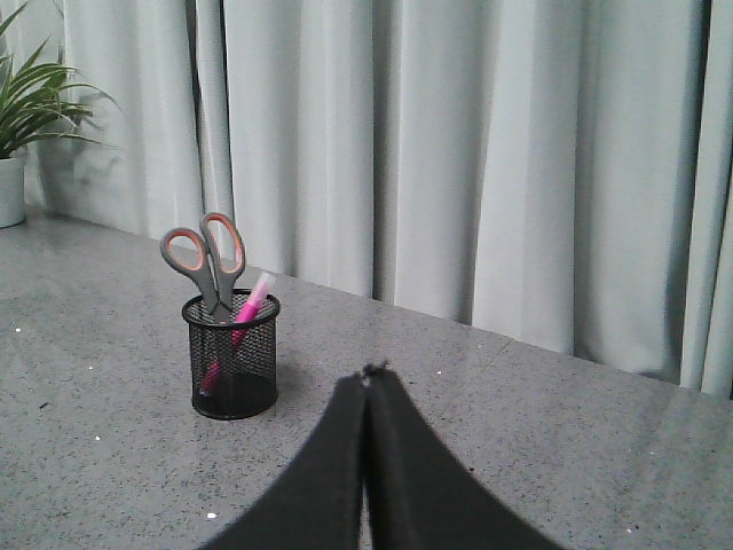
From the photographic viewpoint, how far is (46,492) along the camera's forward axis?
1.368ft

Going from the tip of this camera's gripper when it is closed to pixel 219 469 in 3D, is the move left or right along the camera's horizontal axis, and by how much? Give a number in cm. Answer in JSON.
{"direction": "left", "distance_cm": 12.3}

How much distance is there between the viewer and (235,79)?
2.737ft

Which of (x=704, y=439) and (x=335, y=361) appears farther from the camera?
(x=335, y=361)

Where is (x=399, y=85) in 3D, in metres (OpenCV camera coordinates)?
(0.036, -0.231, 0.730)

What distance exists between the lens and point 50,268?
2.870 ft

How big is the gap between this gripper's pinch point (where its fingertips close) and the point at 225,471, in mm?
380

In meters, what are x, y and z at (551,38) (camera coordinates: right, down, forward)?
(0.193, -0.241, 0.606)

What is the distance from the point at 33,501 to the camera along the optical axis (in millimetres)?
408

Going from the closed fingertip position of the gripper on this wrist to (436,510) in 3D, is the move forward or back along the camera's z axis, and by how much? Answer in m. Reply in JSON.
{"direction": "back", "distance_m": 0.051}

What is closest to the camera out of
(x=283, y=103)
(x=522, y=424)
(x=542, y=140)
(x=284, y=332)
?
(x=522, y=424)

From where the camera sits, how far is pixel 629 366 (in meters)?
0.693

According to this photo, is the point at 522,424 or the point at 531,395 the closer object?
the point at 522,424

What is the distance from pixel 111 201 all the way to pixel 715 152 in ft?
3.294

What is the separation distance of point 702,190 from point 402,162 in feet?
1.122

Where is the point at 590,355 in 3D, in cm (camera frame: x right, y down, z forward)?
(27.9, 11.8, 71.7)

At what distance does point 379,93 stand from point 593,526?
0.573 m

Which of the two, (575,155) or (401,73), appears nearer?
(575,155)

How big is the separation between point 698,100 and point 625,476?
0.386m

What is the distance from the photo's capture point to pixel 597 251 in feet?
2.223

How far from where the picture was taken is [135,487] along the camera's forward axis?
1.405 feet

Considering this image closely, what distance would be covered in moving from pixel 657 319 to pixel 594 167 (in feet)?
0.623

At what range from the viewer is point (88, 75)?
101.3 centimetres

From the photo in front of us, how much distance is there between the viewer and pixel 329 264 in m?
0.848

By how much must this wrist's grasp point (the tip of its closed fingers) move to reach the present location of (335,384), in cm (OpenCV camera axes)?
(-3.9, 9.5, 47.1)

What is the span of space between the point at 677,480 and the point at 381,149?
20.79 inches

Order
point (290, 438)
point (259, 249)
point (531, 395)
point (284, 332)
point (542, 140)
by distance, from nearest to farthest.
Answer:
point (290, 438) → point (531, 395) → point (542, 140) → point (284, 332) → point (259, 249)
